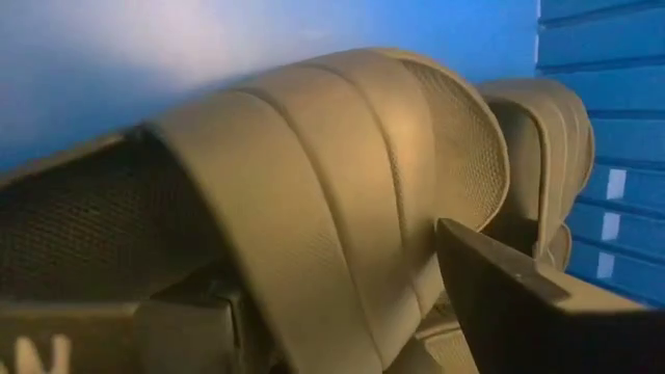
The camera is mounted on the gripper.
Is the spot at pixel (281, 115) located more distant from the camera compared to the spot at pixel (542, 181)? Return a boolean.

False

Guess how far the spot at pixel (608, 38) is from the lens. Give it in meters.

0.217 m.

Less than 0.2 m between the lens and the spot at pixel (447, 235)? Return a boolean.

True

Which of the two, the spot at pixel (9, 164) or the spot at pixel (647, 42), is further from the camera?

The spot at pixel (647, 42).

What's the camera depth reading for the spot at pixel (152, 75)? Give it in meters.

0.121 m.

